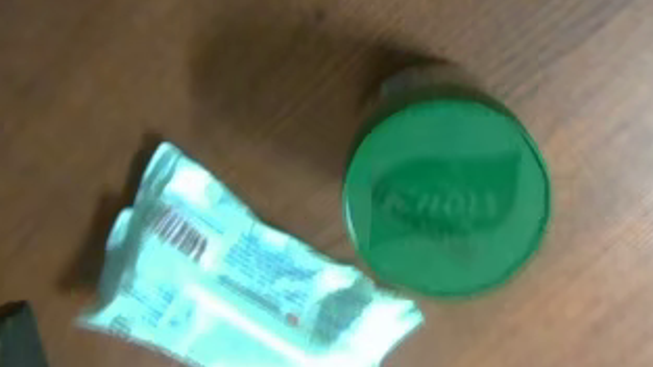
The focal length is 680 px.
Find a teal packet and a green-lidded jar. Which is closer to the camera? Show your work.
Teal packet: at (222, 292), depth ≈ 27.1 cm
Green-lidded jar: at (449, 194), depth ≈ 20.8 cm
Comparison: 20.8 < 27.1
Closer: green-lidded jar
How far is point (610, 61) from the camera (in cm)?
28.6
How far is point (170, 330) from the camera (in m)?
0.264
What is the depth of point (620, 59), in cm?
28.6
